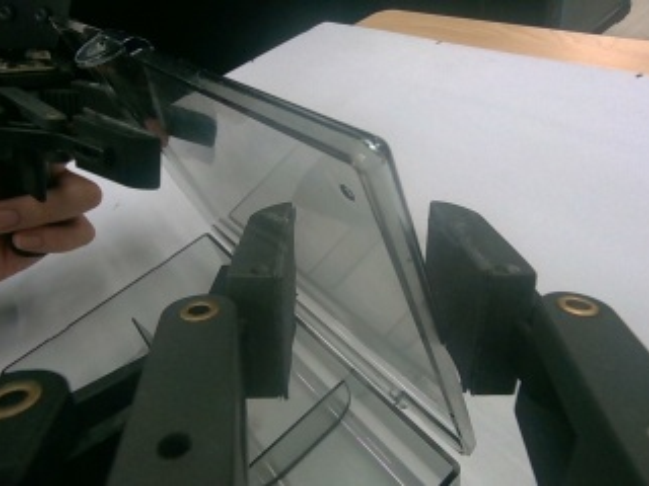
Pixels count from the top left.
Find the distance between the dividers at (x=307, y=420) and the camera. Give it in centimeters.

Depth: 18.5 cm.

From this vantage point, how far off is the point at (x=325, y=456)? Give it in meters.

About 0.192 m from the camera.

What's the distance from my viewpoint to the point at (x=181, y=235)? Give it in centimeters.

That's 33.4 cm.

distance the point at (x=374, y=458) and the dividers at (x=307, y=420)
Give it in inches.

Straight line: 1.3 in.

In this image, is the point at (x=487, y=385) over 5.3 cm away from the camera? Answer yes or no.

Yes.

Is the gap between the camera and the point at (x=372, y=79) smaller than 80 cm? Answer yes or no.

Yes.

